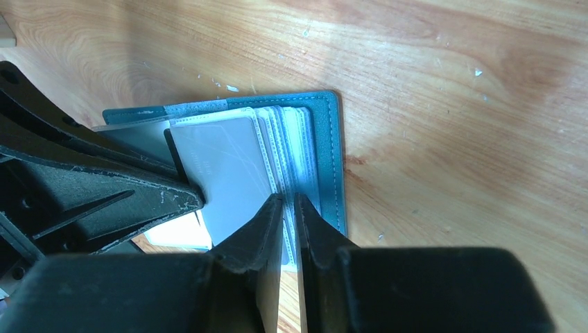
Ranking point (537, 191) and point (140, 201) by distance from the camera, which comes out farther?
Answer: point (140, 201)
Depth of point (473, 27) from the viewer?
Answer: 9.6 cm
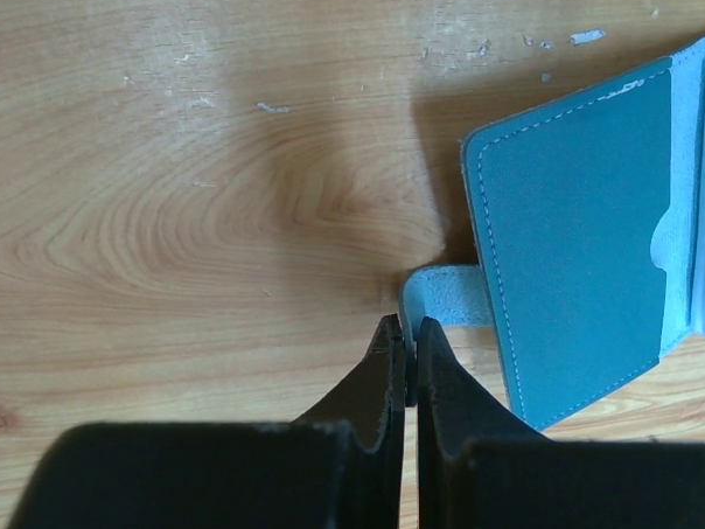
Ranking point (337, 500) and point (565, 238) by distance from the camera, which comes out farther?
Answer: point (565, 238)
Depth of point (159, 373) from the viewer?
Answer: 15.9 cm
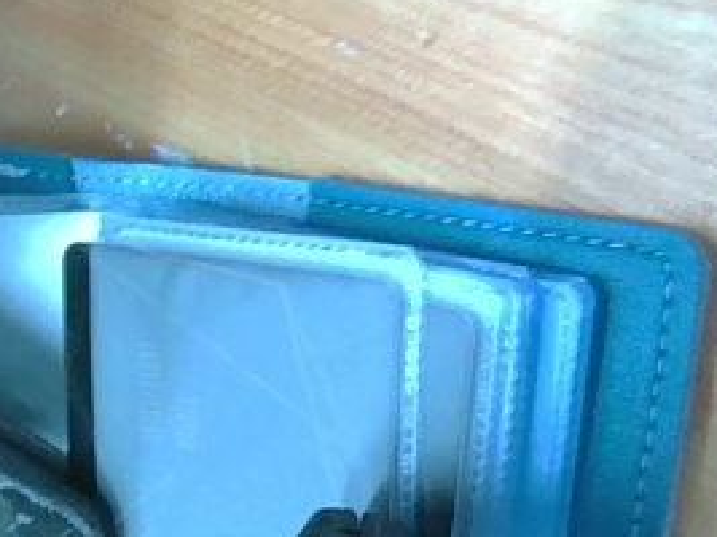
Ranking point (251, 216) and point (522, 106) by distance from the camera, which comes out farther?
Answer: point (251, 216)
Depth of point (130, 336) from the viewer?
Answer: 16.6 cm
